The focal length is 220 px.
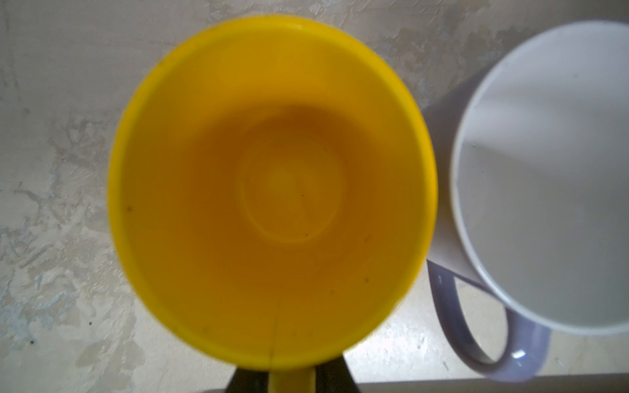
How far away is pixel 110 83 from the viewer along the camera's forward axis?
15.3cm

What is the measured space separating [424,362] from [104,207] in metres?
0.244

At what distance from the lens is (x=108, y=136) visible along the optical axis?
0.502 ft

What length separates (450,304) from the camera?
0.118m

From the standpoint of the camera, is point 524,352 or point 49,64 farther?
point 49,64

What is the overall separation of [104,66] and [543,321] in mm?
256

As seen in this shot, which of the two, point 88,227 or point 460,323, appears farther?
point 88,227

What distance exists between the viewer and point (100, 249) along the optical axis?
153mm

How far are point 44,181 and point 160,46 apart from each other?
12.0 cm

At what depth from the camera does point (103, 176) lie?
15.3cm

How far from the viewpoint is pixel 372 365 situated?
0.152 metres

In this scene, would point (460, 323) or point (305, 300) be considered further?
point (460, 323)

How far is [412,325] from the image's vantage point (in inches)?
5.98

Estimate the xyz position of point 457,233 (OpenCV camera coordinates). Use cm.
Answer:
(4.7, 1.2, 6.6)

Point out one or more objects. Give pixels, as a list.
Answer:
- yellow mug [272,190]
- purple mug [544,177]

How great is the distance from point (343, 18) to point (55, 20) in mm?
202

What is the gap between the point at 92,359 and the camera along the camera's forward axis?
154 mm

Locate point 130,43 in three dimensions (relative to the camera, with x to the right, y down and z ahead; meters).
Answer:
(-0.119, -0.095, 0.153)
